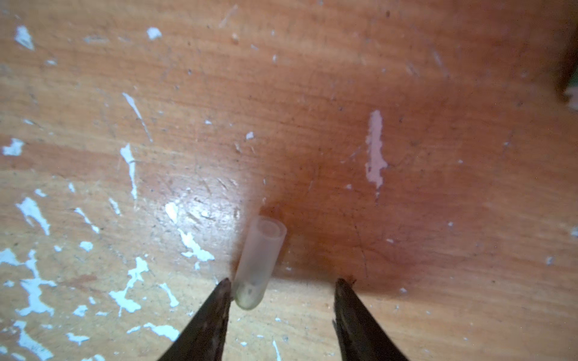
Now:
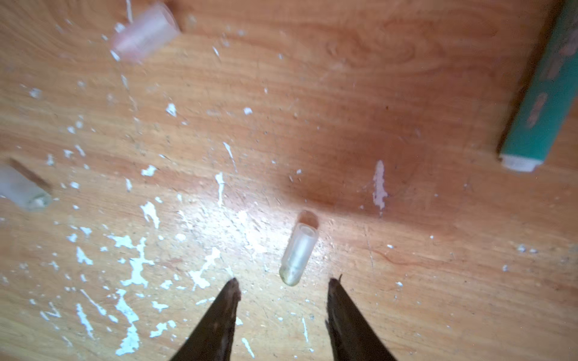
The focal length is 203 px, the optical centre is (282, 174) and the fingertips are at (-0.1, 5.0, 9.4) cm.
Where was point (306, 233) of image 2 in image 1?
[269, 231]
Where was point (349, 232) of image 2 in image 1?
[332, 225]
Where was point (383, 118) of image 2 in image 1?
[382, 35]
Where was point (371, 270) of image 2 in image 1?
[364, 275]
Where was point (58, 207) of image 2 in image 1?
out of view
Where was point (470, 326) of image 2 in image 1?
[494, 337]
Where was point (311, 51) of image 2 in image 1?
out of view
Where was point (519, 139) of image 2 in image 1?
out of view
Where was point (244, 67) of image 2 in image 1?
out of view
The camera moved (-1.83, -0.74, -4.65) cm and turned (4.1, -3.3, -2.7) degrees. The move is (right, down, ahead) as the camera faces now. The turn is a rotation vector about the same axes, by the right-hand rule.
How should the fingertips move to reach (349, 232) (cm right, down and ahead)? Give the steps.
Match in image 1: (332, 225)
Lens distortion: small, but non-square pixels can throw off triangulation
Estimated depth: about 13.3 cm
Right of the camera: about 4.5 cm
Down from the camera: about 3.6 cm
From the fingertips = (right, down, depth) - fingertips = (4.5, 3.6, 13.3) - (-0.1, 5.0, 9.4) = (4.6, -1.4, 3.9) cm
Is that point where the fingertips would close? no
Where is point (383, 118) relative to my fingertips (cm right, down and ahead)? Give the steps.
Match in image 1: (382, 35)
Lens distortion: small
With the camera's turn undone = (382, 35) rotated by (-4.1, 3.3, 2.7) degrees = (398, 57)
Disparity in y = 57 - 118 = -61 px
Pixels from centre = 57 - 174 = -117 px
Depth = (focal length * move down - pixels from centre * move ahead) / disparity = (203 * (-0.74) - (-117) * (-4.65)) / (-61) = (-150.22 - 544.05) / (-61) = -694.27 / (-61) = 11.4 cm
Right of the camera: about 5.7 cm
Down from the camera: about -2.9 cm
From the fingertips = (right, down, depth) - fingertips = (5.7, -2.9, 11.4) - (-0.1, 5.0, 9.4) = (5.8, -7.9, 2.0) cm
Is that point where the fingertips would close? no
